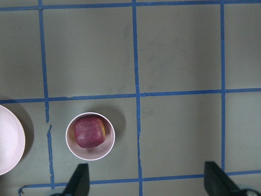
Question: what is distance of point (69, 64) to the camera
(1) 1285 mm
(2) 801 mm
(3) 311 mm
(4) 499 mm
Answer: (4) 499 mm

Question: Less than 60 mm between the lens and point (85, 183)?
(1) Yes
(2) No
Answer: (2) No

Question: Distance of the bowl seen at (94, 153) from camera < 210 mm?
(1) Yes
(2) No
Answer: (2) No

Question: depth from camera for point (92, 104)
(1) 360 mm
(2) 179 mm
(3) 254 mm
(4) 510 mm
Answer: (4) 510 mm

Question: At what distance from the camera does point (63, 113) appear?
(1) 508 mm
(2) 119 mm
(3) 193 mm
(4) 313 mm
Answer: (1) 508 mm

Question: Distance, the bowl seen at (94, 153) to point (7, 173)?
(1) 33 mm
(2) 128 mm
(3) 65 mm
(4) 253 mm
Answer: (4) 253 mm

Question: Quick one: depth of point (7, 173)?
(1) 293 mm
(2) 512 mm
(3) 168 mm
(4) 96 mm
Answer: (2) 512 mm

